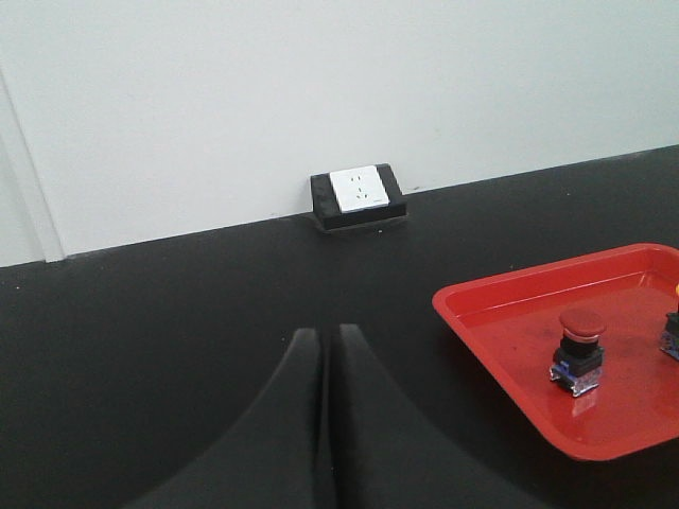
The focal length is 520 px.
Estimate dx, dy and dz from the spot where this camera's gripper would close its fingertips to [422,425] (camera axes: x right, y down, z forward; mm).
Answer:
(14, -1, -41)

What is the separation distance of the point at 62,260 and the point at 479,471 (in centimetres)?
91.6

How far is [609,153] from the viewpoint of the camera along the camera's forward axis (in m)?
1.07

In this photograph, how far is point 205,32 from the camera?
31.23 inches

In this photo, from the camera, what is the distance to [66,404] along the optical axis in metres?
0.55

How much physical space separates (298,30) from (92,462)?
2.141ft

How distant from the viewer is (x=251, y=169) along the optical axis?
2.947 ft

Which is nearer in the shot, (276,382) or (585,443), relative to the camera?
(276,382)

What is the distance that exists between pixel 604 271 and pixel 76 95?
77.2cm

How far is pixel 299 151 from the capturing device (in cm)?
90.7

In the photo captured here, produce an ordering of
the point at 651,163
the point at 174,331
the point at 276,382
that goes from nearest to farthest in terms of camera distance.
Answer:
the point at 276,382
the point at 174,331
the point at 651,163

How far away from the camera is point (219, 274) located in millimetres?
773

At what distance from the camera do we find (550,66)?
961 mm

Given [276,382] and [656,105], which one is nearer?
[276,382]

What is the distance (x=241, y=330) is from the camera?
2.102 feet

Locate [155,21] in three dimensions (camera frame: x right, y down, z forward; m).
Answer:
(-0.252, -0.308, 0.771)

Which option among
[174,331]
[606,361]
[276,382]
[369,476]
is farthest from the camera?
[174,331]

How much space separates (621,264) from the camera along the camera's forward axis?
66.4 centimetres

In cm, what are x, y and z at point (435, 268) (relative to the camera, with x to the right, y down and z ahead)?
(15.1, 5.2, 73.3)

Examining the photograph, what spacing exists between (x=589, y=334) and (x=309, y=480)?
0.47m

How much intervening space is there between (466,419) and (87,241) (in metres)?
0.68

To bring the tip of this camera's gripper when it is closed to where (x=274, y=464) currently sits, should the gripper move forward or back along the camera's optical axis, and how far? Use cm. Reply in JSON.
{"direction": "back", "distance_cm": 5.4}

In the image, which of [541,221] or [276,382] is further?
[541,221]

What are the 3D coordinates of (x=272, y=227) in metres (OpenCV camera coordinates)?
(-0.097, -0.007, 0.908)

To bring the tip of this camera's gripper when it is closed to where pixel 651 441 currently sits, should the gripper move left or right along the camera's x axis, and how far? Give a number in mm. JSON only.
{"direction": "right", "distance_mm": 249}

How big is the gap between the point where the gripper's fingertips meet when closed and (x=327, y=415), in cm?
35.2

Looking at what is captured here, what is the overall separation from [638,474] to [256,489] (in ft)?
1.52
